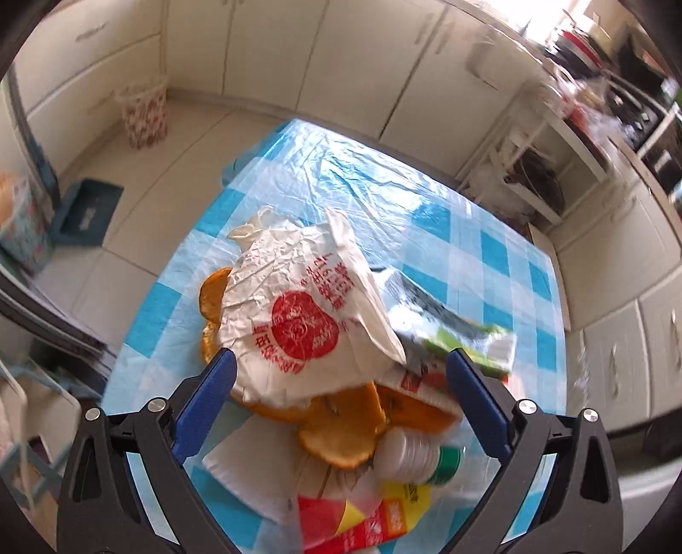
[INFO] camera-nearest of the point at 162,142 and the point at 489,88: The point at 489,88.
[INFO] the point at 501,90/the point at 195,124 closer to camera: The point at 501,90.
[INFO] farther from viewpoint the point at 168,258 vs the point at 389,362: The point at 168,258.
